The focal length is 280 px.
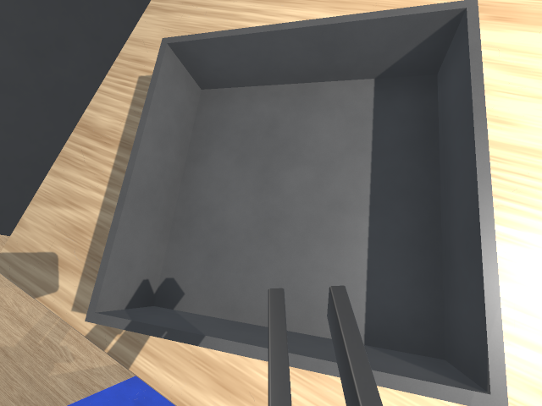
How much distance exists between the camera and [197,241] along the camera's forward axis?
0.287 meters

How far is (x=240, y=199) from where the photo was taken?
287mm

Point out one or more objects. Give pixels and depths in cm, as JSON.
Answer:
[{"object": "bin", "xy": [318, 198], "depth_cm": 26.7}]

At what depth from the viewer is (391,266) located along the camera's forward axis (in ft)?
0.771

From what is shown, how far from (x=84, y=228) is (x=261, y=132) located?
0.240m

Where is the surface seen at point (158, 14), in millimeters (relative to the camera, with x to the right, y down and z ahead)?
(-164, -275, 406)

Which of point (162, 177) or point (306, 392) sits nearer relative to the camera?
point (306, 392)

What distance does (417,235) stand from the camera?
237 millimetres

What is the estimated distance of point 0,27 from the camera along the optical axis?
418mm

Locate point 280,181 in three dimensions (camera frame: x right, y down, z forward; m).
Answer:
(0.010, -0.022, 0.282)

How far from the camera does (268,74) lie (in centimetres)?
30.0

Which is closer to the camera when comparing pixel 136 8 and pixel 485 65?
pixel 485 65

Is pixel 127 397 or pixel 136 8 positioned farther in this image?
pixel 127 397

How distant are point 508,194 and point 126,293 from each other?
1.099ft

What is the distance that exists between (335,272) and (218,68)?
0.244 metres

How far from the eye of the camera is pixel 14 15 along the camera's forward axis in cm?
42.7

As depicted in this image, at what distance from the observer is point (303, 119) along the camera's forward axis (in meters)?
0.295

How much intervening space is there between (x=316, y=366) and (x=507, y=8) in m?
0.373
